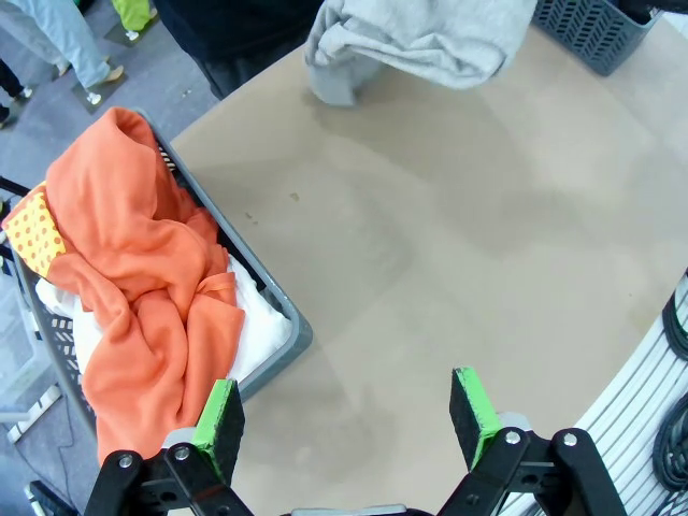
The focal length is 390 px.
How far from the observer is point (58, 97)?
68.81 inches

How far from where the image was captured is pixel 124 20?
1.652 metres

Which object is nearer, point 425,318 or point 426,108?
point 425,318

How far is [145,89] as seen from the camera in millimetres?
1643

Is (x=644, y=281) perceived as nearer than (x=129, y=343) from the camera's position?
No

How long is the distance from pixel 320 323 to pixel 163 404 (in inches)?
7.52

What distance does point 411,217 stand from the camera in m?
0.421

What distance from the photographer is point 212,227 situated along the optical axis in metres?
0.336

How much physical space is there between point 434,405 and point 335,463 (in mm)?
119

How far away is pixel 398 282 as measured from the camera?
40.6 cm

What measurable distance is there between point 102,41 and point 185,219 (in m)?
2.411

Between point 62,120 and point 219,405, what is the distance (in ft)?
7.716

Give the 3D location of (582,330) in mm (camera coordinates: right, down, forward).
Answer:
(266, 79, 371)

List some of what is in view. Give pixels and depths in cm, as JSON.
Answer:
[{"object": "bright orange garment", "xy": [140, 278], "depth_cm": 28.4}]

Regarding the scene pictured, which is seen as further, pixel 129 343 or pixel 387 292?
pixel 387 292

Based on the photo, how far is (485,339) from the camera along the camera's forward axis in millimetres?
382

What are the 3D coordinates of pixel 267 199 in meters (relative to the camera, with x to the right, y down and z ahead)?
(-0.089, -0.070, 0.443)

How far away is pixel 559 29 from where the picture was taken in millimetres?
448
